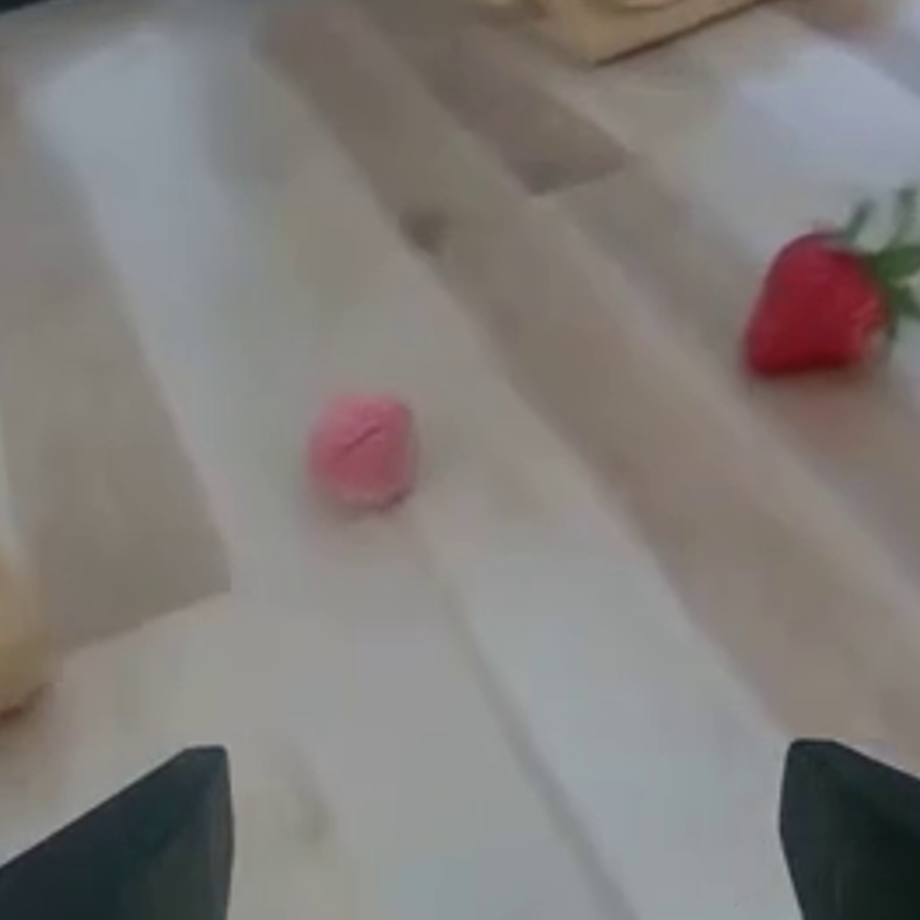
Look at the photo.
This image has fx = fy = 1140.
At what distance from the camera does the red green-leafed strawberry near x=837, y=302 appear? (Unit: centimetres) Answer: 27.4 cm.
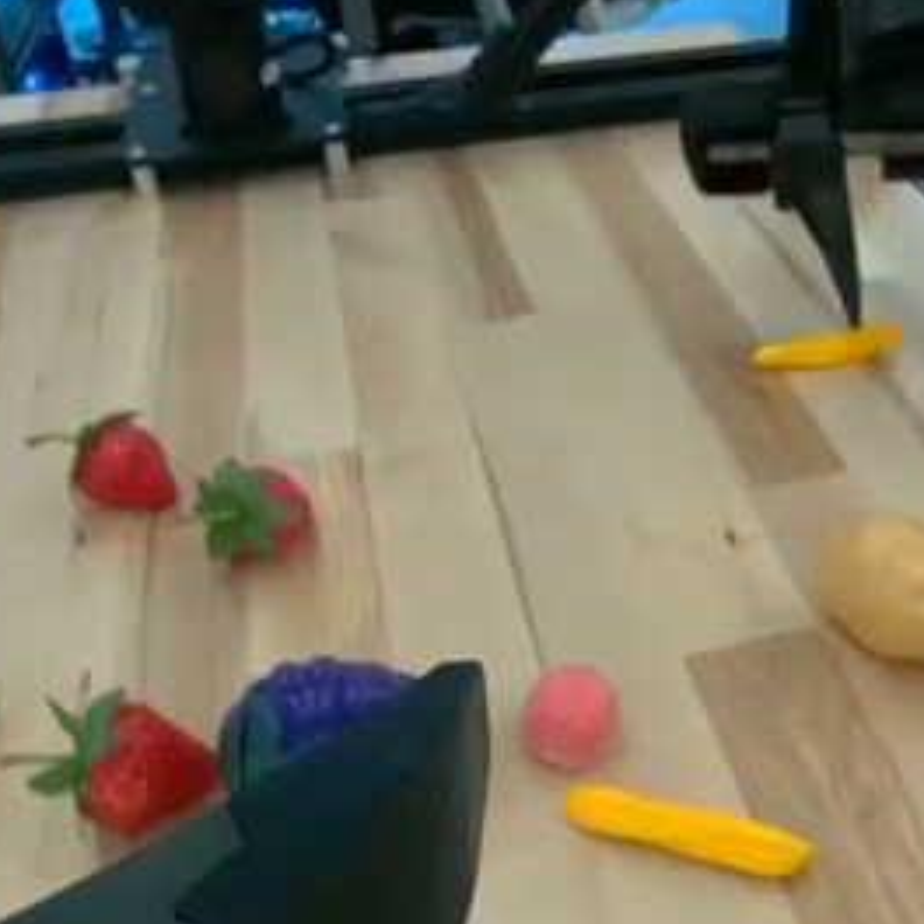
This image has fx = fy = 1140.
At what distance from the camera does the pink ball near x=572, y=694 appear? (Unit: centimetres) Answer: 31.9 cm.
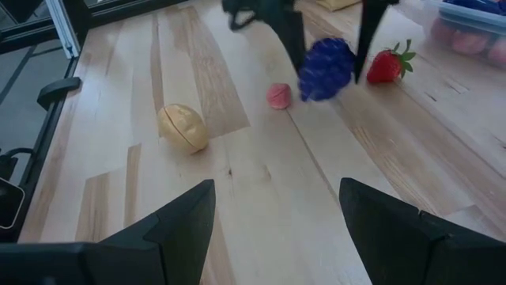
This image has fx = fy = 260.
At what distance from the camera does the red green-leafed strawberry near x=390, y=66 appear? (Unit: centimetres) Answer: 26.7 cm.
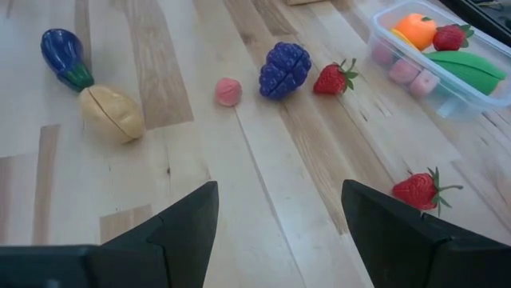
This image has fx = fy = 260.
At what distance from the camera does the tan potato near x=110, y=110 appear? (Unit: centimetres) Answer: 20.8 cm.
